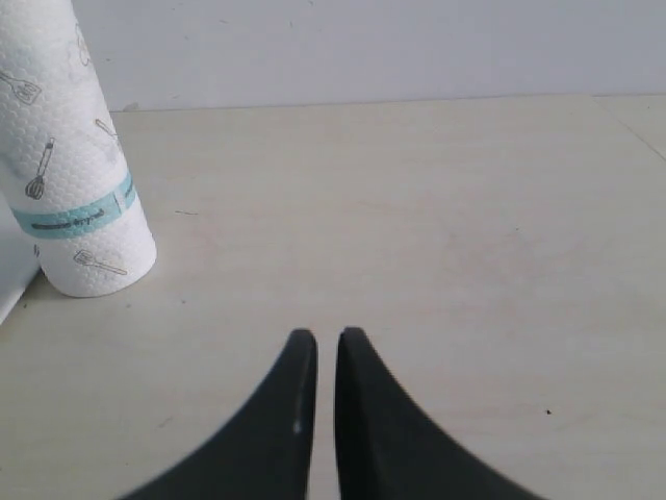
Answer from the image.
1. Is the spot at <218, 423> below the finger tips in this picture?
yes
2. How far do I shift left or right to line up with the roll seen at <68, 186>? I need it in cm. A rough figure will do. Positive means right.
-17
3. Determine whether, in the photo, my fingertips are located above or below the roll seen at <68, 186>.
below
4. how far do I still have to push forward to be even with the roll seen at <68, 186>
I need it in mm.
220
